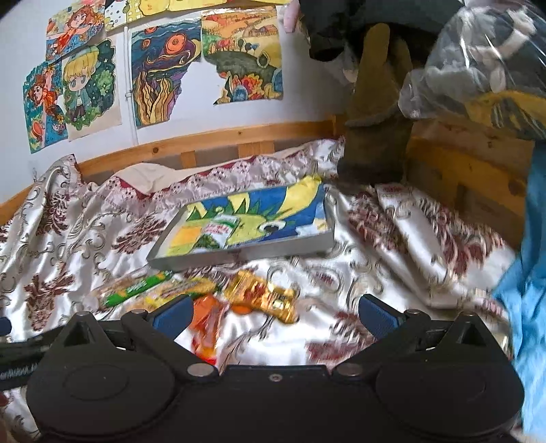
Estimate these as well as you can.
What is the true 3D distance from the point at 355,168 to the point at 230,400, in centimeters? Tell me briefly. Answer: Looks like 49.9 cm.
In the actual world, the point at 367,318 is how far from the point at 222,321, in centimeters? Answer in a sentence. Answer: They're about 27.3 cm apart.
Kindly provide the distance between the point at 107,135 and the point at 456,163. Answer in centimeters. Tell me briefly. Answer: About 104.9 cm, straight-line.
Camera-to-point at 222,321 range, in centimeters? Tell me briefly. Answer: Close to 34.6 cm.
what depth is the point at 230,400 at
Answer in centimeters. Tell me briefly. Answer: Looks like 4.6 cm.
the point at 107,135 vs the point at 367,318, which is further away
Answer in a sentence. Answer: The point at 107,135 lies farther out.
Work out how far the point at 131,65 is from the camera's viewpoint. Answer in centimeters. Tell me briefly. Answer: 63.8 cm from the camera.
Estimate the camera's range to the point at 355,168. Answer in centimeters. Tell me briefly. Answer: Looks like 48.4 cm.
